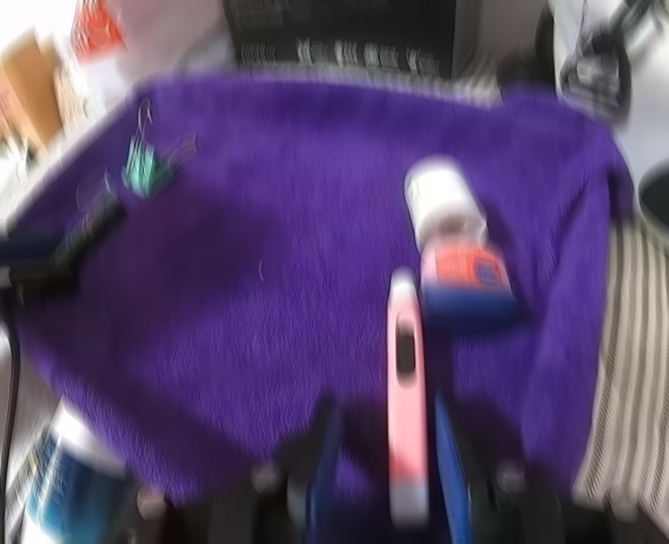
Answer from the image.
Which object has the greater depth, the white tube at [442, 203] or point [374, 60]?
Point [374, 60]
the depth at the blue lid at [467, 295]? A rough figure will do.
~124 mm
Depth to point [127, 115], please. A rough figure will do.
~256 mm
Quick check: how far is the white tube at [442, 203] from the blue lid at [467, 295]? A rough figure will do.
~39 mm
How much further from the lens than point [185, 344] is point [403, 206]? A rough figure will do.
~26 mm
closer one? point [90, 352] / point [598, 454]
Point [598, 454]
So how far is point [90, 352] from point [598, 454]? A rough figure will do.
~230 mm
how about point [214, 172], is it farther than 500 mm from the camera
Nope
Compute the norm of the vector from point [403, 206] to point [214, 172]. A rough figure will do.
~120 mm
